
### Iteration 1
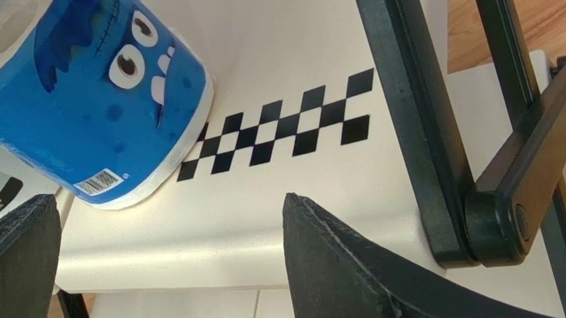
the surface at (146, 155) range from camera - 0.279 m
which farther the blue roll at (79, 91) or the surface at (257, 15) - The surface at (257, 15)

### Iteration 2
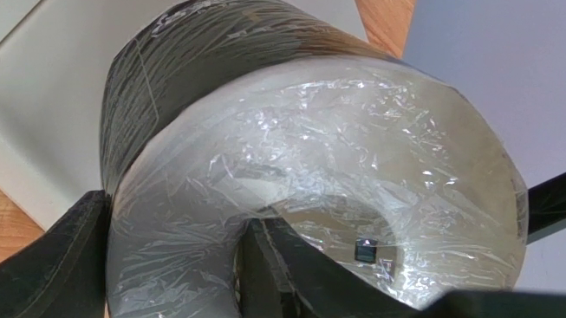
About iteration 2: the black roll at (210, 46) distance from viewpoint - 0.150 m
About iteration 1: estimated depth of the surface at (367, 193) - 0.218 m

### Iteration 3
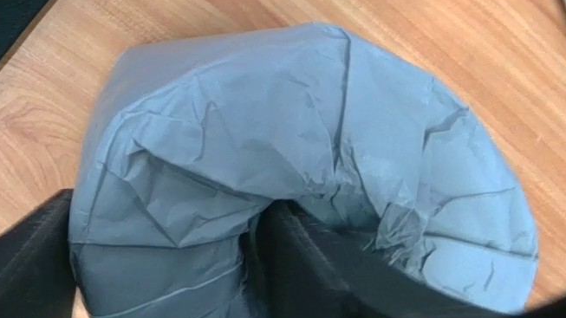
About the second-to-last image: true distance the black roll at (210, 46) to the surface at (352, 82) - 0.045 m
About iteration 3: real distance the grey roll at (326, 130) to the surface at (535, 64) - 0.200 m
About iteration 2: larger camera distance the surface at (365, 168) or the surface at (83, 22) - The surface at (83, 22)
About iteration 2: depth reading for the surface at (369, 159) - 0.132 m
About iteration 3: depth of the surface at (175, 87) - 0.113 m
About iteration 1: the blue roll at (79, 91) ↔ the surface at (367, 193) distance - 0.134 m
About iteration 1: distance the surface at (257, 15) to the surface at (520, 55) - 0.139 m
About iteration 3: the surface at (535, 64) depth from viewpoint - 0.286 m
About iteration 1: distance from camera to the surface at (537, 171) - 0.228 m
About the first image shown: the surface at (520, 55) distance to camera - 0.316 m
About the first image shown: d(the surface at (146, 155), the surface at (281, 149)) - 0.071 m
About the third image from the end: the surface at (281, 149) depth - 0.259 m
